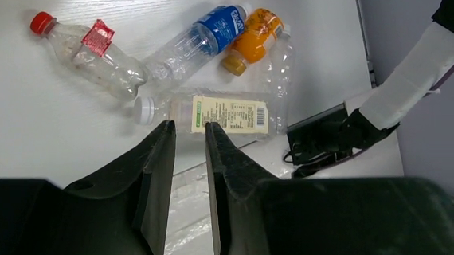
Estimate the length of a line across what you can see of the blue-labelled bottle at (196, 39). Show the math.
Real size ≈ 6.4 cm
Endpoints: (188, 28), (211, 59)
Apparent size = √((211 − 188)² + (59 − 28)²) = 39 px
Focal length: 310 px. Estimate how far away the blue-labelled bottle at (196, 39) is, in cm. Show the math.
Distance from the camera = focal length × real size / apparent size = 310 × 6.4 / 39 = 50.9 cm
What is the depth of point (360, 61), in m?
0.779
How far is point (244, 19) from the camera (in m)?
0.528
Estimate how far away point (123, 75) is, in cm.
40.8
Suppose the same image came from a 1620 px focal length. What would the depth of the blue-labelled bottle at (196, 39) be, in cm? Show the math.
Distance from the camera = focal length × real size / apparent size = 1620 × 6.4 / 39 = 265.8 cm
